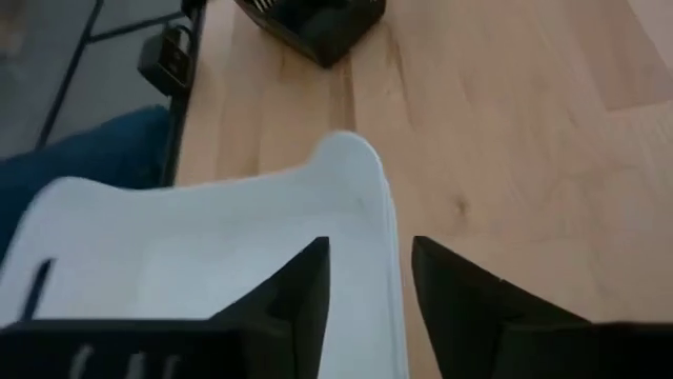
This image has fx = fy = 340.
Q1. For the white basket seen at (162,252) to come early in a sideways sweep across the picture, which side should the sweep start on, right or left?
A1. left

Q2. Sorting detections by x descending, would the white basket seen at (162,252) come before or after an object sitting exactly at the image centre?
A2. after

